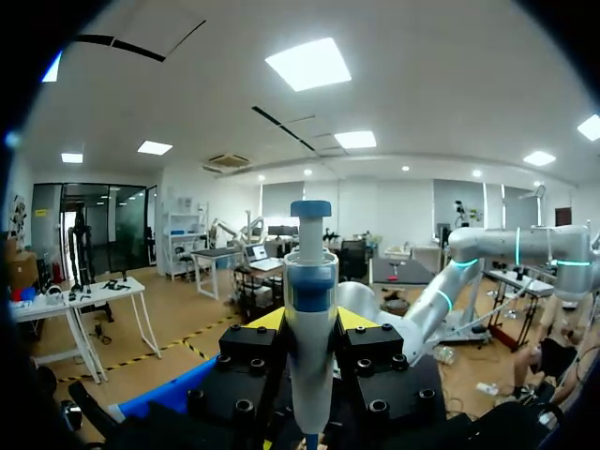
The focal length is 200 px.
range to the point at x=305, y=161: 401.9 cm.
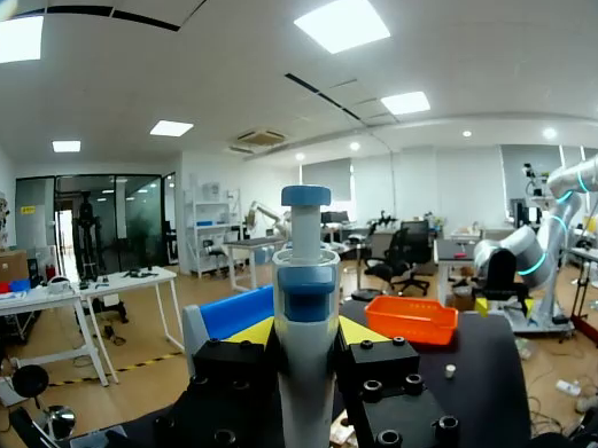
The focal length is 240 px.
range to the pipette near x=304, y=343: 7.7 cm.
